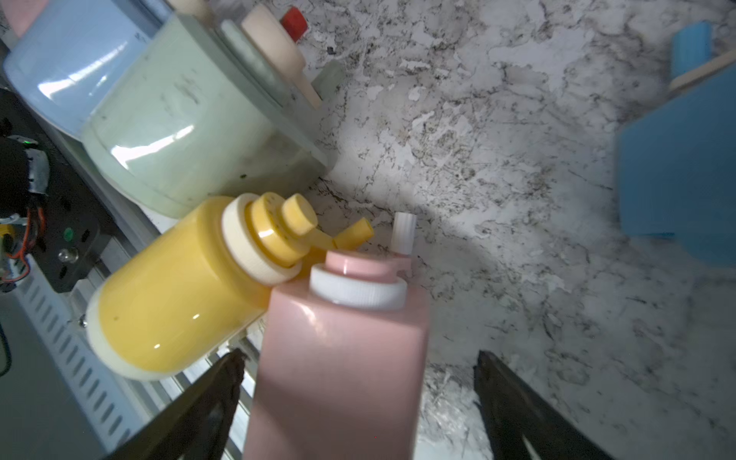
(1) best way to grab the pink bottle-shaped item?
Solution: grip the body, avoid the nozzle
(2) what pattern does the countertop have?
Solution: grey and white marbling
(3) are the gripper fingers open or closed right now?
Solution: open
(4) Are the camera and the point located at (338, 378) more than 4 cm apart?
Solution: yes
